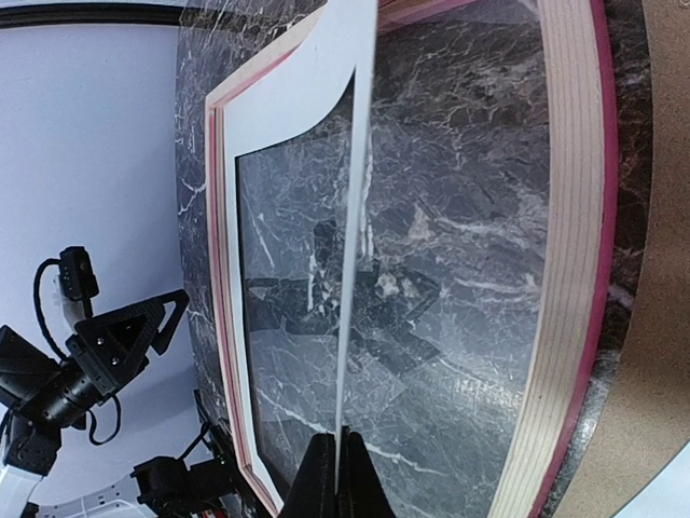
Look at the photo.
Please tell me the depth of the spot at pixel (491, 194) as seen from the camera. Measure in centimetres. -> The spot at pixel (491, 194) sits about 12.2cm away.
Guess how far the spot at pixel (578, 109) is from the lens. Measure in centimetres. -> About 8.3cm.
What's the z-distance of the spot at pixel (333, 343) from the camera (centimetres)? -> Close to 22.1cm.
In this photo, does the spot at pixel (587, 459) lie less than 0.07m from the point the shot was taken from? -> no
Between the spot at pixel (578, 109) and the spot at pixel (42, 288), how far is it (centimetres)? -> Close to 69.8cm.
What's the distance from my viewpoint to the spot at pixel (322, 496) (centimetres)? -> It's 6.3cm away.
